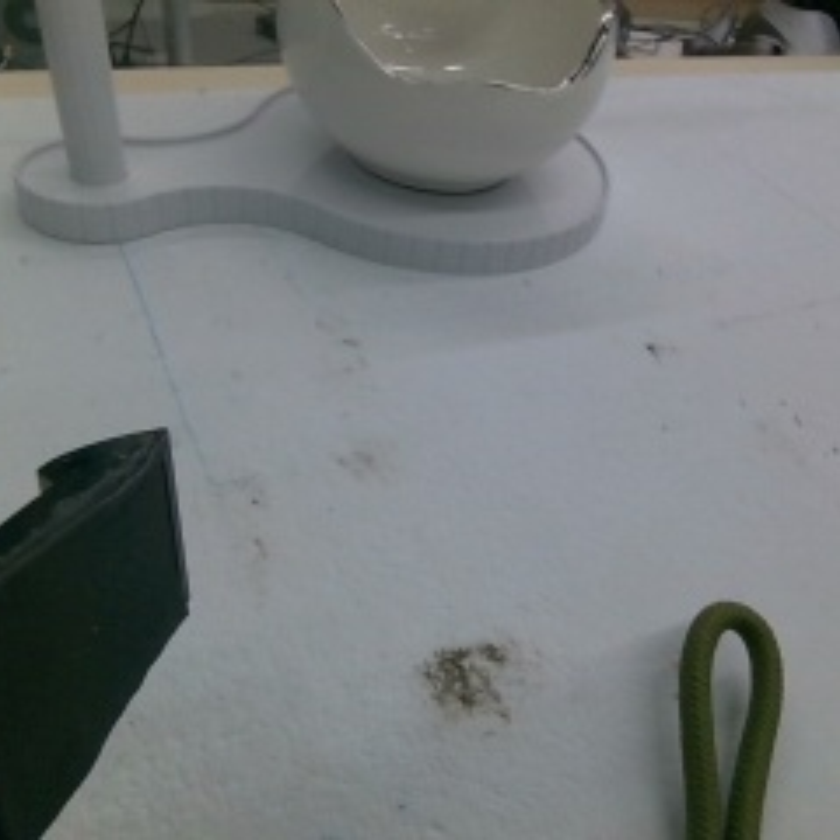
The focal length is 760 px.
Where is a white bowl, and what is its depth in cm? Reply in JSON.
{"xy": [449, 85], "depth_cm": 26.5}
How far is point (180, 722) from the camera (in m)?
0.165
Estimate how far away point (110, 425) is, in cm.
22.2
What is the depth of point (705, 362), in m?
0.294
